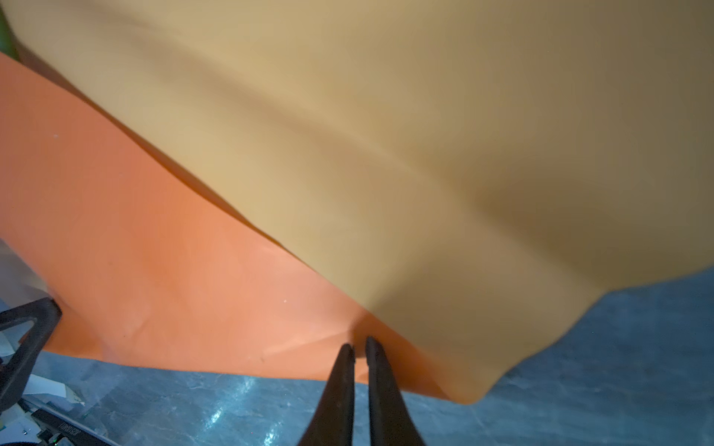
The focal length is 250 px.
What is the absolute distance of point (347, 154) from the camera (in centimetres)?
7.0

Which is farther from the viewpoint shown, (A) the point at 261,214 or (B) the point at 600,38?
(A) the point at 261,214

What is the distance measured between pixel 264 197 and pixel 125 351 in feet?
0.52

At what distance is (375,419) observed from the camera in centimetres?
6.4

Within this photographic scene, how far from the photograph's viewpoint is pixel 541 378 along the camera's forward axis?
77 millimetres

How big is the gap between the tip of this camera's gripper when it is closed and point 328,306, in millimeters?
22

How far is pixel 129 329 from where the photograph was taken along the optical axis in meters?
0.14

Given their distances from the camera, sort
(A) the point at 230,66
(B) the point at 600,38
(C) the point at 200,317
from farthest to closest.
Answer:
(C) the point at 200,317 > (A) the point at 230,66 > (B) the point at 600,38

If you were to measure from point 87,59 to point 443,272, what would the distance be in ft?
0.45

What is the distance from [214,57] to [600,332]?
12.6 centimetres

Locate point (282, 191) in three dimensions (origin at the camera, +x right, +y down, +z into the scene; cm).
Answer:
(-2.5, -0.7, 8.0)

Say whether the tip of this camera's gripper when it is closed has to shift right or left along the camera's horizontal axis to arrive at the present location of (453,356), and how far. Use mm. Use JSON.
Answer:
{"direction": "right", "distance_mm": 31}

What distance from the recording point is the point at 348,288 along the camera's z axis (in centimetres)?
8.5

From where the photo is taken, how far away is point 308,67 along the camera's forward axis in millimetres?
64

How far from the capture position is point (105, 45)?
3.20 inches

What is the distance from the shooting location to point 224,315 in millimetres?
109

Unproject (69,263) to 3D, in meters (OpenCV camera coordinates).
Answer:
(-0.165, 0.026, 0.141)

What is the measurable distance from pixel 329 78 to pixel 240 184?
44mm

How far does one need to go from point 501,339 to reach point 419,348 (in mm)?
25

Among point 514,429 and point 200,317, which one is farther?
point 200,317

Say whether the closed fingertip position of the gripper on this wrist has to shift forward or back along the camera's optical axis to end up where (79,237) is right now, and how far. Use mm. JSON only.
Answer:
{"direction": "forward", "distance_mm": 33}

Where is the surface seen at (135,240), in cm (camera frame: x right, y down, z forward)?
(-10.0, 1.1, 11.1)

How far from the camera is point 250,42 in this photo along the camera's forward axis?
0.216ft

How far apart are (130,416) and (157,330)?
18.3 centimetres

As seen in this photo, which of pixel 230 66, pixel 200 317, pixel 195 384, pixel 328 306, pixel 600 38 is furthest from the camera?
pixel 195 384

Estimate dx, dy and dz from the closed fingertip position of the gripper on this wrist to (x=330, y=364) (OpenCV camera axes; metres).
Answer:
(-0.011, 0.007, 0.008)

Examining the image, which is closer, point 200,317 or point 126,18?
point 126,18
